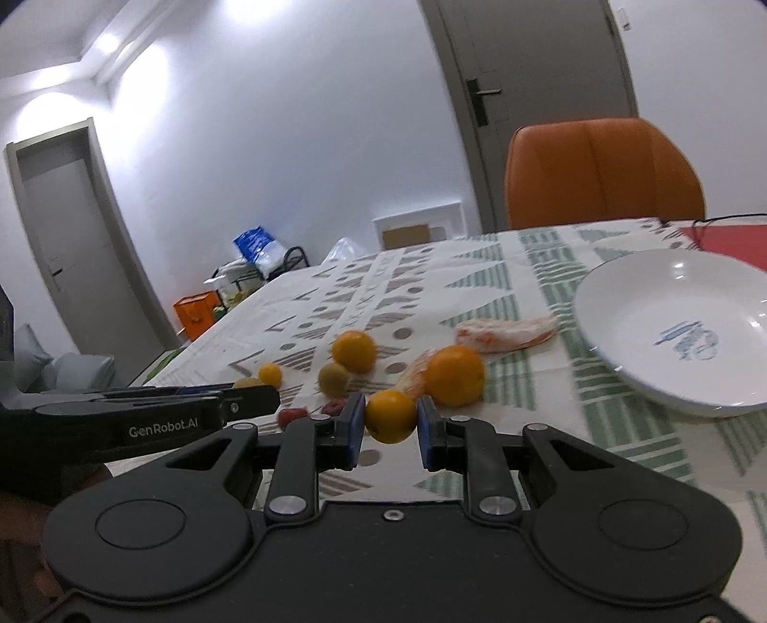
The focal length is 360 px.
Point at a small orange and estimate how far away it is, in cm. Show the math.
Pixel: (391, 416)
Edges: (390, 389), (390, 444)
Size in pixels = 444 − 389 = 55 px
Actual size ≈ 1.9 cm
Distance from the camera = focal length × actual size / size in pixels = 360 × 1.9 / 55 = 12.4 cm
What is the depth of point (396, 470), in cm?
20.5
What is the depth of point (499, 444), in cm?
8.1
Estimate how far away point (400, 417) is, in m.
0.12
